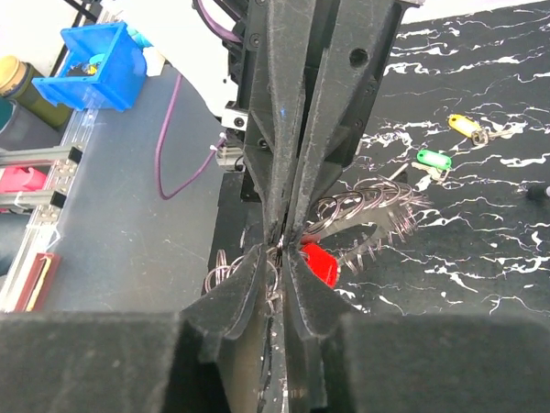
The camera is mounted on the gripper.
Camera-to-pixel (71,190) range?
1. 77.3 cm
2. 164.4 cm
1.
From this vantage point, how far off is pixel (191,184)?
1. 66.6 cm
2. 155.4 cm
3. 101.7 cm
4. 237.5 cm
1.
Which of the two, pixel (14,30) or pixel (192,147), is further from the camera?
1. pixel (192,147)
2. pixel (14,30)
2.
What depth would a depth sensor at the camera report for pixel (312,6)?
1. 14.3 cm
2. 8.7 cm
1.
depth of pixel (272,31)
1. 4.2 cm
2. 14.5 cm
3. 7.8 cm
2.
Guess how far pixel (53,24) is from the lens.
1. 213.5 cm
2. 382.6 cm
1.
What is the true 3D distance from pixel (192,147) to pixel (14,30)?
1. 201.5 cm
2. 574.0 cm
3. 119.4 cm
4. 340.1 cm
1.
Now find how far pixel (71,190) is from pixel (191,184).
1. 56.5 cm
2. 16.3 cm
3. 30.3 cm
3.
